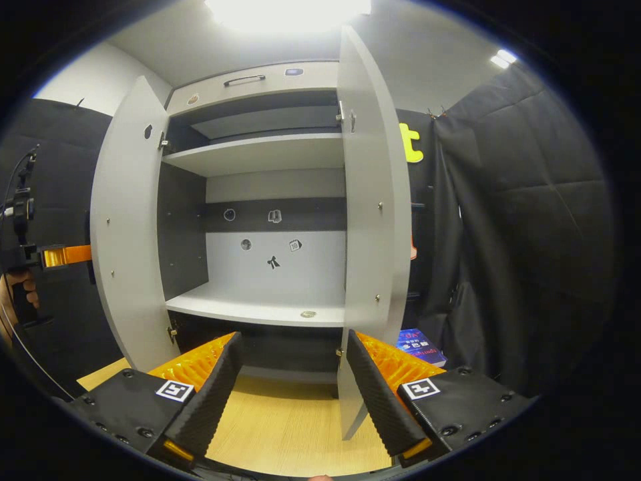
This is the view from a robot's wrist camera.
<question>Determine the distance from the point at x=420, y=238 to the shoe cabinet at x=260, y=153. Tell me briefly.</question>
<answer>845 millimetres</answer>
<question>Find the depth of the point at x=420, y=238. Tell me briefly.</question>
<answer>981 millimetres from the camera.</answer>
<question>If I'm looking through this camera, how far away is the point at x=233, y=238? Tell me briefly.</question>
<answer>I'd estimate 699 millimetres.</answer>
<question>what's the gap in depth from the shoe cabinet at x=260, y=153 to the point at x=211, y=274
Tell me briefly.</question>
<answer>Something like 209 millimetres.</answer>
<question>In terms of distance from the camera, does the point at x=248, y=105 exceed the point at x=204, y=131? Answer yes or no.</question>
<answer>No</answer>
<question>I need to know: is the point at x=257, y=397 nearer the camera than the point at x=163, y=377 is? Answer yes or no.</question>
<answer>No</answer>
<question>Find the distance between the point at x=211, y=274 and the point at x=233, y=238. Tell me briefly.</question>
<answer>Looks like 181 millimetres.</answer>
